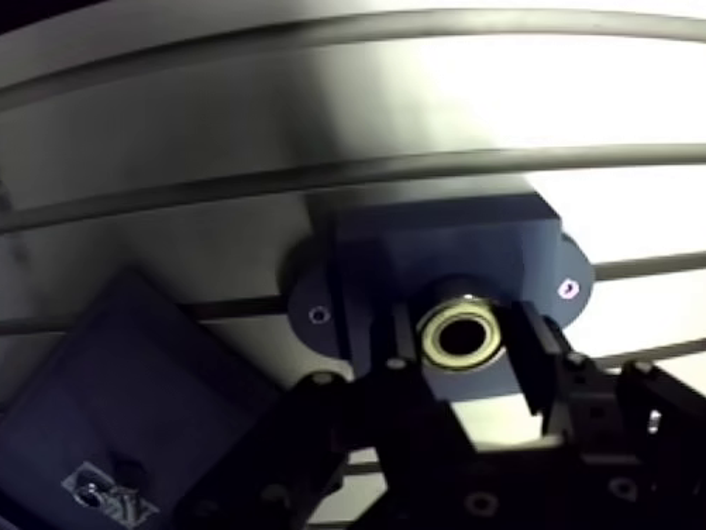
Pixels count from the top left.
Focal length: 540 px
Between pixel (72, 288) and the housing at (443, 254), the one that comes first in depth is the housing at (443, 254).
